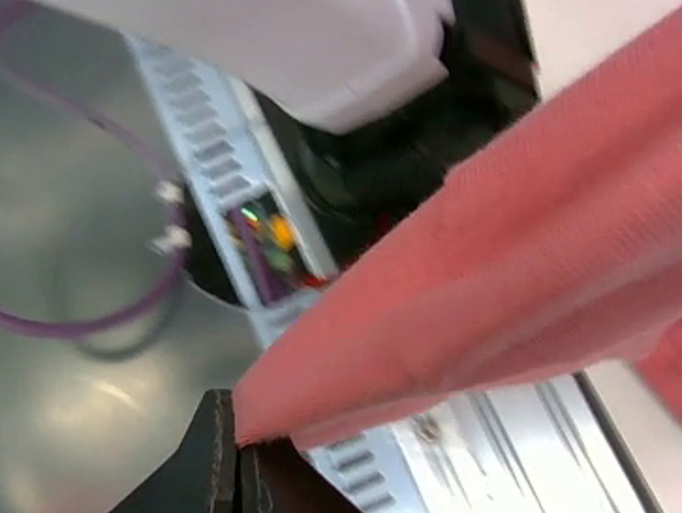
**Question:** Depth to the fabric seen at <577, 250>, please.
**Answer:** 11.4 cm

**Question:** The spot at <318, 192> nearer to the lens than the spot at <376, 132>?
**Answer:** no

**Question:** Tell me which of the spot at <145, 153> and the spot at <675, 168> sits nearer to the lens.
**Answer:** the spot at <675, 168>

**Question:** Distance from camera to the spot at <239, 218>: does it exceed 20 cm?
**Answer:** yes

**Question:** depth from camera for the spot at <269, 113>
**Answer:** 38.5 cm

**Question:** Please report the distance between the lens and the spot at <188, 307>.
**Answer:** 36.9 cm

